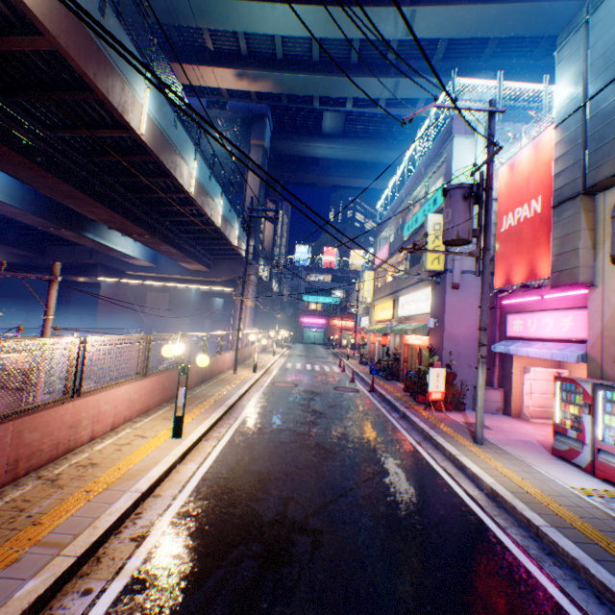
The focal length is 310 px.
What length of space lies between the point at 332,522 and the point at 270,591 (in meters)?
1.58

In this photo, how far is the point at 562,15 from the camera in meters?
18.8

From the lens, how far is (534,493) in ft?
19.1

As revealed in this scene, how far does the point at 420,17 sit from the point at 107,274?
34.4m

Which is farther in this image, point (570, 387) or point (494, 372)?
point (494, 372)

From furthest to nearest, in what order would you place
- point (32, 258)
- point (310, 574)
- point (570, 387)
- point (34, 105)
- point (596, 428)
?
1. point (32, 258)
2. point (34, 105)
3. point (570, 387)
4. point (596, 428)
5. point (310, 574)

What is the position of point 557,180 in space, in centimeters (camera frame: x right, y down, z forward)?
(747, -380, 917)

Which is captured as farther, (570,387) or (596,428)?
(570,387)

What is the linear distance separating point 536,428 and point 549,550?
754 centimetres

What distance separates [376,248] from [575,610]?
2637 cm

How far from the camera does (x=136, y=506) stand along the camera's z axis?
15.4ft

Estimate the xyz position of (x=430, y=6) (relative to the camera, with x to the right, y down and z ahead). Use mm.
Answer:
(7545, -18553, 18938)

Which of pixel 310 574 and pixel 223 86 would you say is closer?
pixel 310 574

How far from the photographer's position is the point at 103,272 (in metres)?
32.3

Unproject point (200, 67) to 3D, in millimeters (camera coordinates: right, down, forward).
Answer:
(-8656, -19370, 24844)

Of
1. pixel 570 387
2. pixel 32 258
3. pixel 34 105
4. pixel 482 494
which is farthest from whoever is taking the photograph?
pixel 32 258

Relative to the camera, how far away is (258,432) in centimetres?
854

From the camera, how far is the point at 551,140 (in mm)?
9875

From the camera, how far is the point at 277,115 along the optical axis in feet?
112

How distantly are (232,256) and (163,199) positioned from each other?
1282 centimetres

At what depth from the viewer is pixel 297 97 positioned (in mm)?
29578

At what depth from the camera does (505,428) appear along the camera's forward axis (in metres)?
10.3

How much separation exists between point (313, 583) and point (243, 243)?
28138 millimetres
